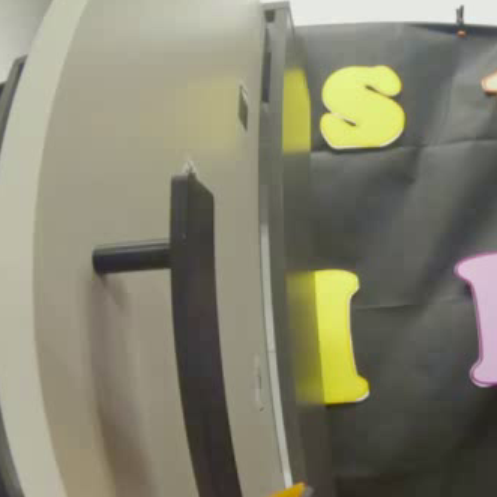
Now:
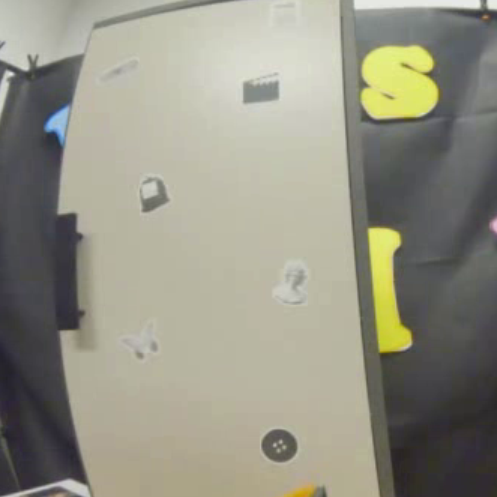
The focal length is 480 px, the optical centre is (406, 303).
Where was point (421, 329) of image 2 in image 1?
[378, 379]
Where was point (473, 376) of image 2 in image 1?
[433, 427]
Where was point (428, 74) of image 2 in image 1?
[395, 98]
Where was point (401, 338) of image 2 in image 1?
[357, 389]
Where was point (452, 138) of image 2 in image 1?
[419, 170]
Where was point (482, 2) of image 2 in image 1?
[458, 16]
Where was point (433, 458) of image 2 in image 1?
out of view
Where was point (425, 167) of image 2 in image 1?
[388, 202]
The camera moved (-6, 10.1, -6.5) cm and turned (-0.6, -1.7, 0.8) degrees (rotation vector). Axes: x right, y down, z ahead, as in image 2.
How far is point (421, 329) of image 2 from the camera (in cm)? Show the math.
Match in image 1: (378, 379)
Lens distortion: too large to triangulate
Depth ≈ 107.6 cm
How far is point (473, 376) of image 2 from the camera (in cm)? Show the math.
Match in image 1: (433, 427)
Lens distortion: too large to triangulate
Depth ≈ 106.5 cm
